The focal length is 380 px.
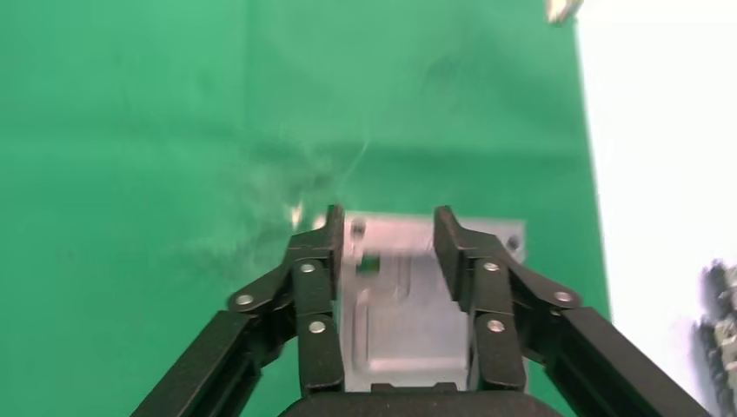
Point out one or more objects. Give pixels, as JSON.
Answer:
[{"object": "plate", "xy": [403, 295]}]

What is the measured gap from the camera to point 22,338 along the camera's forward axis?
7.79 inches

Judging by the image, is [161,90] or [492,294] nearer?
[492,294]

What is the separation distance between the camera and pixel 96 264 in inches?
8.25

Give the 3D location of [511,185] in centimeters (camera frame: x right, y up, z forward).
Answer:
(9.7, 1.9, 26.2)

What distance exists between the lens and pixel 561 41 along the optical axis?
29.0cm

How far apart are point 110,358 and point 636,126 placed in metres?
0.387

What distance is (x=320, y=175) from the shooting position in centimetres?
24.0

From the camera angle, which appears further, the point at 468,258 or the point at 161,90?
the point at 161,90

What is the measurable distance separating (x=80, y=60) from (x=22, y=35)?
3.3 centimetres

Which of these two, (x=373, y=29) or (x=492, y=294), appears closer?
(x=492, y=294)

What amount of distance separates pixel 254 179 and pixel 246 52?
85mm

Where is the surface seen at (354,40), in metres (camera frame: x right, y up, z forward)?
(-0.012, 0.118, 0.259)

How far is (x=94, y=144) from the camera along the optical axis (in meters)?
0.219

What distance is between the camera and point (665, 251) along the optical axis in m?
0.278

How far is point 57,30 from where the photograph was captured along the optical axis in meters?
0.225

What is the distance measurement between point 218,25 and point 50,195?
142 mm

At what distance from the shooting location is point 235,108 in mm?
237
